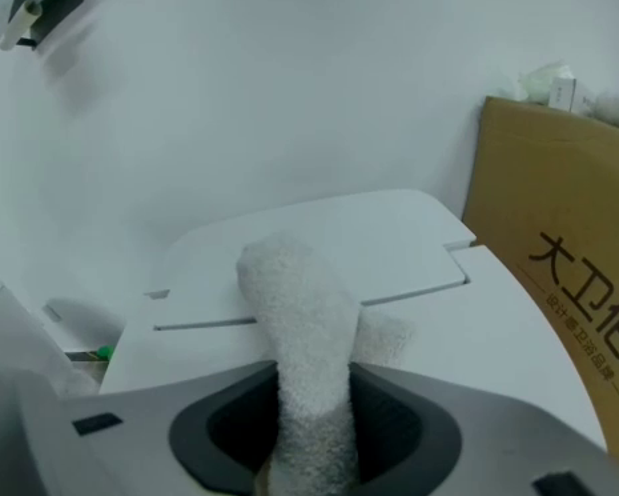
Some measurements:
**Question:** What distance is there between the spot at pixel <232, 179> and the white cloth at <301, 328> (cm)? Roughly is fine.
**Answer:** 36 cm

**Question:** Report the point-to-point distance between the spot at pixel <397, 186> and the spot at pixel <172, 359>. Answer in cm. Roughly is fine.
**Answer:** 47 cm

**Question:** Need the closer of the white cloth at <301, 328> and the spot at pixel <397, 186> to the camera.
**Answer:** the white cloth at <301, 328>

**Question:** Camera-to-spot at pixel <232, 179> range (cm)? Roughly is fine.
**Answer:** 37 cm

**Question:** So how far away from us is the spot at pixel <210, 219> in this picture (cm)? Roughly is fine.
**Answer:** 41 cm

**Question:** Depth difference? the spot at pixel <172, 359> vs. the spot at pixel <368, 336>. Answer in cm. Roughly is fine.
**Answer:** 3 cm

